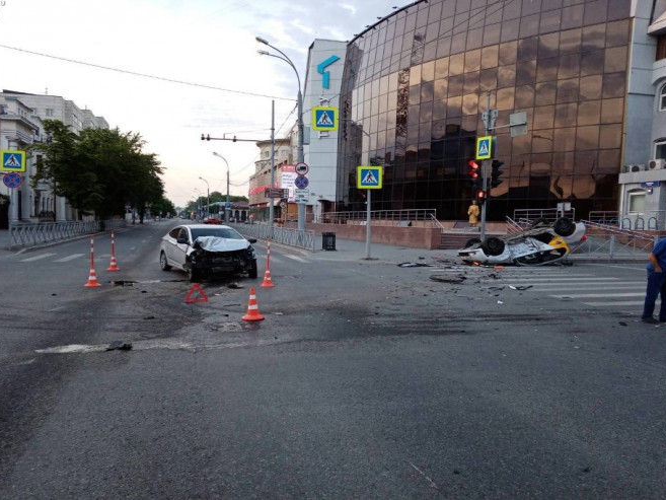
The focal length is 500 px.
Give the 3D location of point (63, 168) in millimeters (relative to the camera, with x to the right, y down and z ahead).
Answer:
(-19634, -5903, 35959)

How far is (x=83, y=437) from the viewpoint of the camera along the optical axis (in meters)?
3.74

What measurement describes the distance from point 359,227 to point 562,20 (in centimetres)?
1839

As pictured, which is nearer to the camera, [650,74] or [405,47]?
[650,74]

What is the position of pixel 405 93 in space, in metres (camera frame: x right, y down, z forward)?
(5.99, -12.85, 41.26)

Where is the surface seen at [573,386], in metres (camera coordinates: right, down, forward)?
(2.45, 1.40, 5.16)

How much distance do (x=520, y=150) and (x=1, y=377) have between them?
33.5 meters

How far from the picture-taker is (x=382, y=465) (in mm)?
3430

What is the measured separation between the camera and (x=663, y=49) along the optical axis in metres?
29.6

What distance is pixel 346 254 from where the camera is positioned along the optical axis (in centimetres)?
2314

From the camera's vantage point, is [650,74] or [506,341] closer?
[506,341]

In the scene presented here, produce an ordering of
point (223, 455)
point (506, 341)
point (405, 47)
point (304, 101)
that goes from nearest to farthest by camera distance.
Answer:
point (223, 455)
point (506, 341)
point (405, 47)
point (304, 101)

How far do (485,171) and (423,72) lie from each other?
21.9 meters

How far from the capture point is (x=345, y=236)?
37.2 meters

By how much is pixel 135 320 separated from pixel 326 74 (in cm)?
4981

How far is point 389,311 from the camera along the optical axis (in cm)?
917

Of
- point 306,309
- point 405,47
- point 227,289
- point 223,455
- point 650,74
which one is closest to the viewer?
point 223,455

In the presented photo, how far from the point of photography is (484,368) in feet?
18.8

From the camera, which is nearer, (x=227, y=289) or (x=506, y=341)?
(x=506, y=341)

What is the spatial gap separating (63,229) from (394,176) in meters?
25.6

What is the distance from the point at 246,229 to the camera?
42.7 m

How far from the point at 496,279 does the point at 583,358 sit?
8.29 metres

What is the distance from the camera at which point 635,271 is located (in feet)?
57.3
